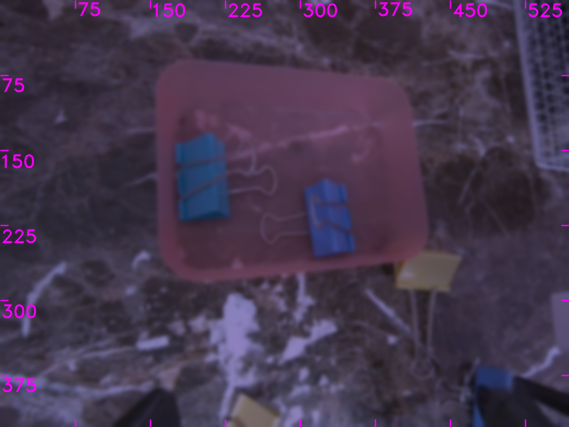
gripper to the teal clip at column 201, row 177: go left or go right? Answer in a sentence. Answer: To reach the teal clip at column 201, row 177, the hand has to go left.
